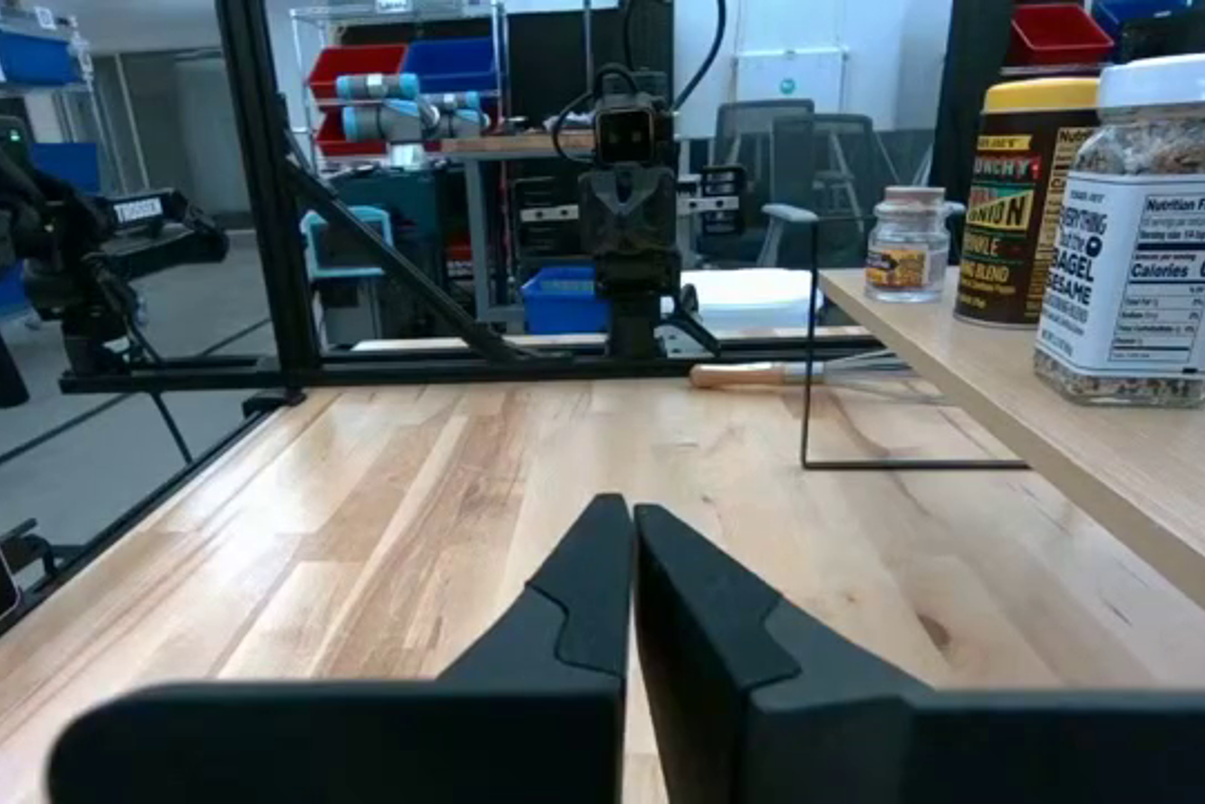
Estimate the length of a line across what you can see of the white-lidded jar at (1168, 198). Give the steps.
Actual size ≈ 10.5 cm
Endpoints: (1129, 402), (1196, 56)
Size in pixels = √((1196 − 1129)² + (402 − 56)²) = 352 px
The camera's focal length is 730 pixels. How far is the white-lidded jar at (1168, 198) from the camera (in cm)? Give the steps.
Distance from the camera = focal length × actual size / size in pixels = 730 × 10.5 / 352 = 21.8 cm
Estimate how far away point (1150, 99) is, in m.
0.215
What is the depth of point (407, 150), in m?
2.585
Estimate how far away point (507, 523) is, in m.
0.488
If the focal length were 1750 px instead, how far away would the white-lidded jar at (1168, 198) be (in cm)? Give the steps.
Distance from the camera = focal length × actual size / size in pixels = 1750 × 10.5 / 352 = 52.2 cm
